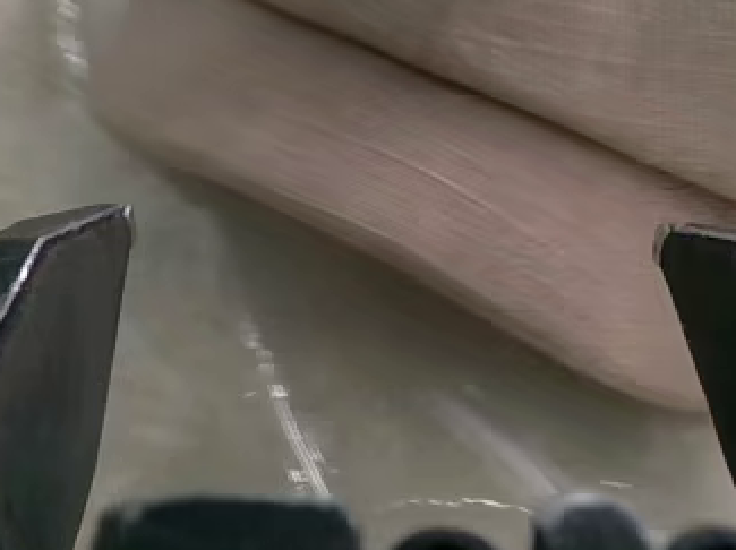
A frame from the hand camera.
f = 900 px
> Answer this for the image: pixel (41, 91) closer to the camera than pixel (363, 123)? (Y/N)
N
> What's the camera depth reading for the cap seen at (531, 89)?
0.130 meters
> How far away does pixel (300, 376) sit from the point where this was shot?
0.129 meters
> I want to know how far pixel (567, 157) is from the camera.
0.140 meters
